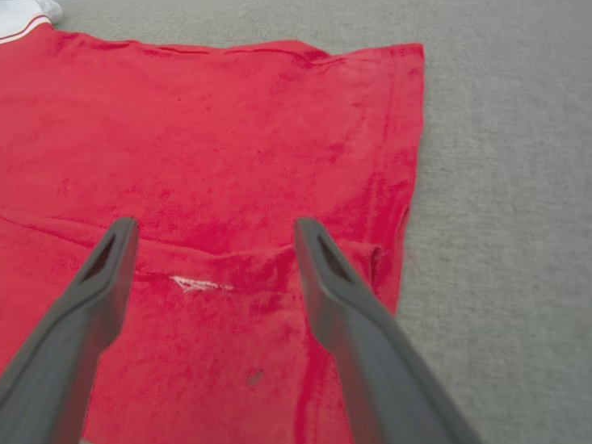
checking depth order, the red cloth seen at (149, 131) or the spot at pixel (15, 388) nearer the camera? The spot at pixel (15, 388).
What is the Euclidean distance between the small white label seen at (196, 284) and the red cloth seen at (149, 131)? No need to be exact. Roughly 11cm.
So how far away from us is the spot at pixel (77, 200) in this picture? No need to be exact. Roughly 19cm.
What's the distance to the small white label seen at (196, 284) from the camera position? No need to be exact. Roughly 16cm.
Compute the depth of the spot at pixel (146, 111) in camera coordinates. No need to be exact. Roughly 23cm.
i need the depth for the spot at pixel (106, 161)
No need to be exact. Roughly 21cm.
